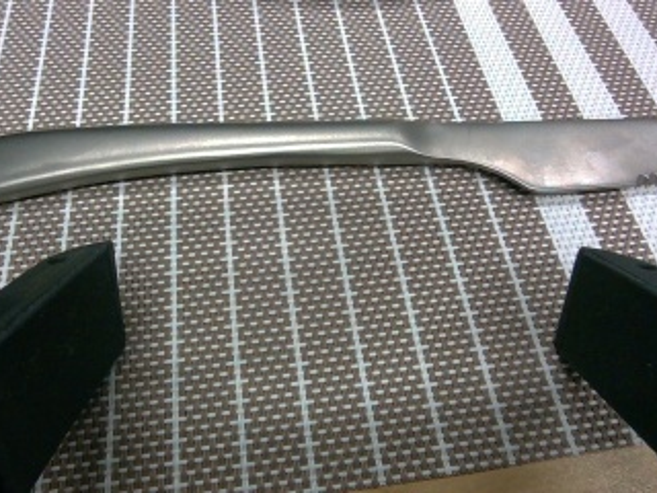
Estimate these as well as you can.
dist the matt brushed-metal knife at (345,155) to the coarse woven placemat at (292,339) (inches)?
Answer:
1.8 in.
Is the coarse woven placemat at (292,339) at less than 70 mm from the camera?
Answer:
Nope.
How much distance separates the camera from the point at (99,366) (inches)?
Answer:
3.0 in.
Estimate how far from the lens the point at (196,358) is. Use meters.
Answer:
0.091 m.
